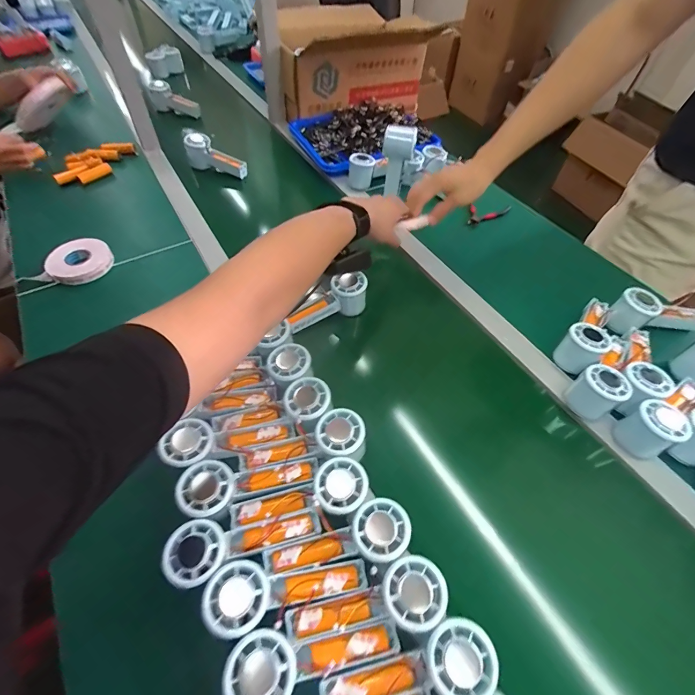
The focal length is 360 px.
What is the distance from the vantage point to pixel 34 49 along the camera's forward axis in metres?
1.220

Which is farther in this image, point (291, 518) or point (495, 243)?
point (495, 243)

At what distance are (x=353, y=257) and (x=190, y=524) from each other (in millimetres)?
359

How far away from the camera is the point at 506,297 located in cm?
78.9

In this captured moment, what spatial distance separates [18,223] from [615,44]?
1325mm

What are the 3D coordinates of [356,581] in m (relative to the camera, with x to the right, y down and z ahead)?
(0.009, 0.235, 0.363)

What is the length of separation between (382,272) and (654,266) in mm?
508

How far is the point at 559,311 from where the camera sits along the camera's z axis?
77.9cm

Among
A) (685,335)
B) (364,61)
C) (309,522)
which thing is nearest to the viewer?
(309,522)

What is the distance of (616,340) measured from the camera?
558mm

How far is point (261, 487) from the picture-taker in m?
0.405

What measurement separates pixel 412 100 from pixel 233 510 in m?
1.181

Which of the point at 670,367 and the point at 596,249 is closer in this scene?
the point at 670,367

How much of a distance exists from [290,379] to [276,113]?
34.41 inches

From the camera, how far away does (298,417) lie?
0.423m

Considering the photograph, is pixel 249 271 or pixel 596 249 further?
pixel 596 249

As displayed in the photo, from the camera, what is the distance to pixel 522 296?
31.09 inches

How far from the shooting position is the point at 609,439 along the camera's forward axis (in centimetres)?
49.5

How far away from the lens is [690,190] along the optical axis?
604 mm

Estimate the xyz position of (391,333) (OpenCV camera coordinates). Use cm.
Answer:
(9.6, -3.1, 78.6)

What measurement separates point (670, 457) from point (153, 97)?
1.438 m

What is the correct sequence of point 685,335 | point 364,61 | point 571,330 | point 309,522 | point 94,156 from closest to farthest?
point 309,522 < point 571,330 < point 685,335 < point 94,156 < point 364,61

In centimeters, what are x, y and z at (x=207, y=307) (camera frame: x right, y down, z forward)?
(-11.0, -3.2, 28.5)
